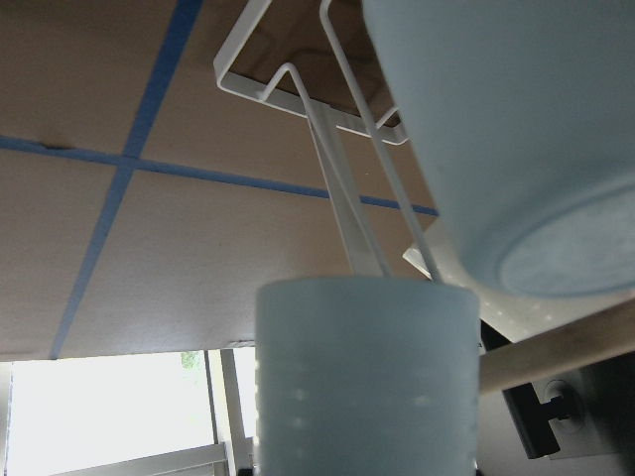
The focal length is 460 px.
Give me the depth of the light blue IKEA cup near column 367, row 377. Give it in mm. ~99mm
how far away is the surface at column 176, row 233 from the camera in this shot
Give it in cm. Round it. ~36cm
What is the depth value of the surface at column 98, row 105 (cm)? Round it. ~23cm
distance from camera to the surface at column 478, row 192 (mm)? ~81mm
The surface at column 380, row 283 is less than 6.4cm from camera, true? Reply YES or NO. NO
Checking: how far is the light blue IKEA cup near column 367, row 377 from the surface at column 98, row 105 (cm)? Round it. ~20cm
